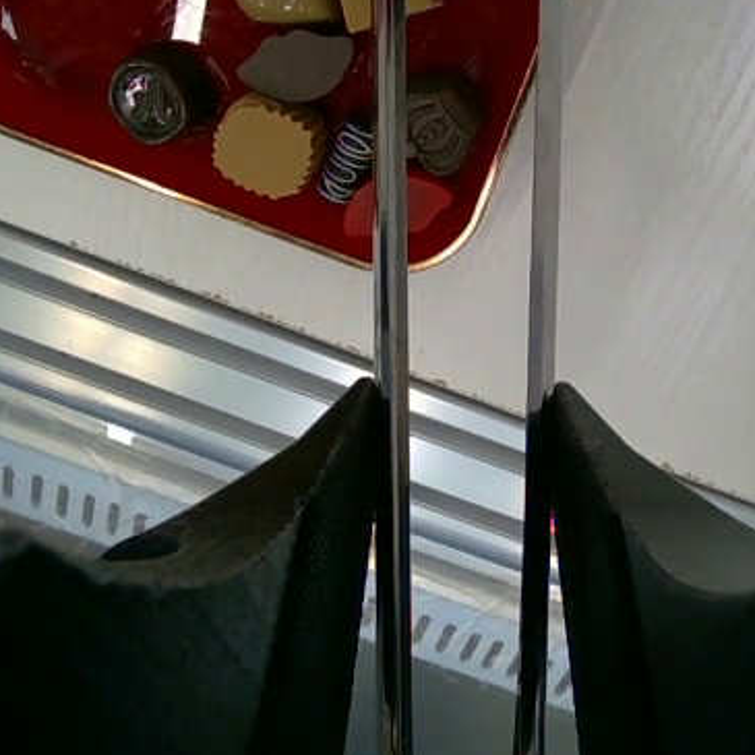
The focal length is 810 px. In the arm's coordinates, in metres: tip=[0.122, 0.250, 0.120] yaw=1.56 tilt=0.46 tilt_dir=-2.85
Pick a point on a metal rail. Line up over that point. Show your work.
Metal rail: pixel (127, 348)
Going straight down, the gripper lands at: (523, 211)
Gap right in the image ≈ -0.140 m
Gap up in the image ≈ -0.059 m
Image right, in the arm's axes = (cos(yaw), sin(yaw)) = (cos(1.56), sin(1.56)) = (0.011, 1.000)
Image up, in the arm's axes = (-sin(yaw), cos(yaw)) = (-1.000, 0.011)
Move = gap right × image right + gap up × image up = -0.140 × (0.011, 1.000) + (-0.059) × (-1.000, 0.011) = (0.057, -0.141) m
New position = tip + move = (0.122, 0.250) + (0.057, -0.141) = (0.179, 0.109) m
Length of the move = √(0.057² + (-0.141)²) = 0.152 m
Lined up before moving (within 0.02 m)? 0.152 ≥ 0.02, so no
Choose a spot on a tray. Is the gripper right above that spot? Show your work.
Tray: pixel (63, 13)
Going straight down, the gripper lands at: (523, 211)
Gap right in the image ≈ -0.135 m
Gap up in the image ≈ 0.056 m
Image right, in the arm's axes = (cos(yaw), sin(yaw)) = (cos(1.56), sin(1.56)) = (0.011, 1.000)
Image up, in the arm's axes = (-sin(yaw), cos(yaw)) = (-1.000, 0.011)
Move = gap right × image right + gap up × image up = -0.135 × (0.011, 1.000) + 0.056 × (-1.000, 0.011) = (-0.057, -0.134) m
New position = tip + move = (0.122, 0.250) + (-0.057, -0.134) = (0.065, 0.116) m
Length of the move = √((-0.057)² + (-0.134)²) = 0.146 m
Lined up (within 0.02 m)? 0.146 ≥ 0.02, so no
